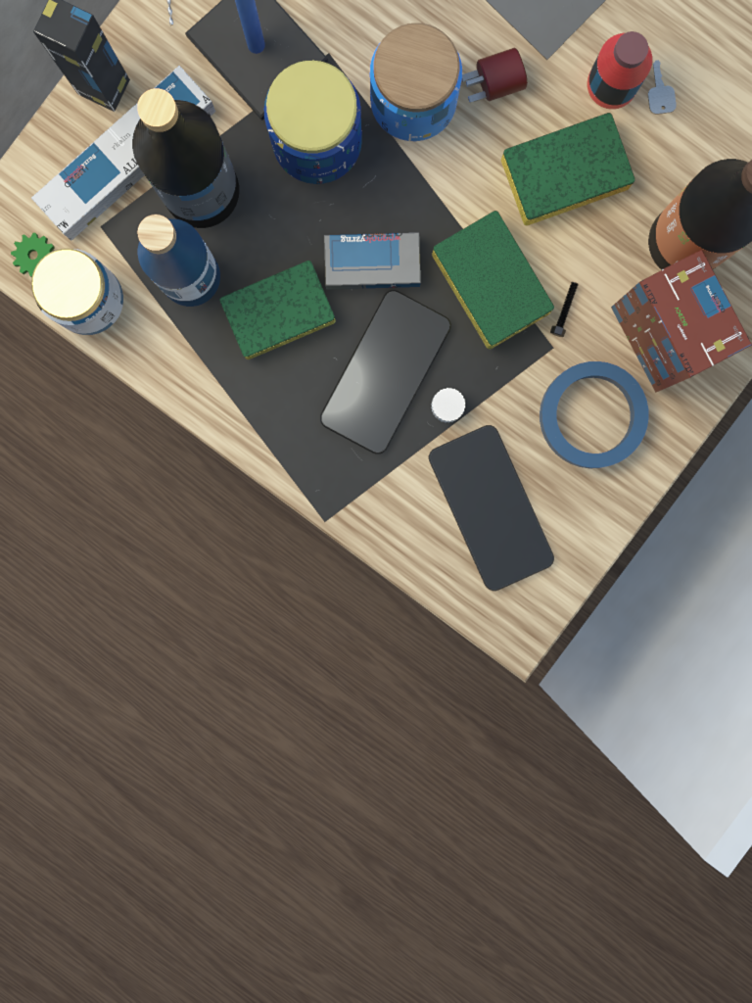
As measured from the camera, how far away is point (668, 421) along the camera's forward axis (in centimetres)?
147.8

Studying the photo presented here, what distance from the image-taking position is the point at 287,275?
4.750ft

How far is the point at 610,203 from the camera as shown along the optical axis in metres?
1.48

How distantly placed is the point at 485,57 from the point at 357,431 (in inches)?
15.11

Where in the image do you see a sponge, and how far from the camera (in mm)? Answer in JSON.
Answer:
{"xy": [277, 310], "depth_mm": 1447}

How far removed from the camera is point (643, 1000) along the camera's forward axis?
207.9cm

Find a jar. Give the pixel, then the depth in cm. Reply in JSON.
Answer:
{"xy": [76, 291], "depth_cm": 137.4}

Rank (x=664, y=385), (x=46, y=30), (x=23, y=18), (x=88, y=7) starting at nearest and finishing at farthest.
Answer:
(x=46, y=30), (x=664, y=385), (x=23, y=18), (x=88, y=7)

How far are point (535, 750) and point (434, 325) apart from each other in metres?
0.82

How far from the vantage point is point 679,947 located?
208.0 centimetres

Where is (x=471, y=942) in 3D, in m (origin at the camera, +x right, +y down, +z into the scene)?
(0.133, 0.615, 2.080)

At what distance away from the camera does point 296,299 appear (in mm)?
1448

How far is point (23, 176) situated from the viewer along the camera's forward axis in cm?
148.0

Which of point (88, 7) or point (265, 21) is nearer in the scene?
point (265, 21)

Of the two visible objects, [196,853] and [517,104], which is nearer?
[517,104]

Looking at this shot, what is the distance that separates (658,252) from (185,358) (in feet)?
1.55

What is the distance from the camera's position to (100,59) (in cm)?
136.1

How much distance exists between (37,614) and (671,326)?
3.633ft

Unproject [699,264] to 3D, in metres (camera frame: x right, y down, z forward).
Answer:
(0.285, -0.208, 1.314)
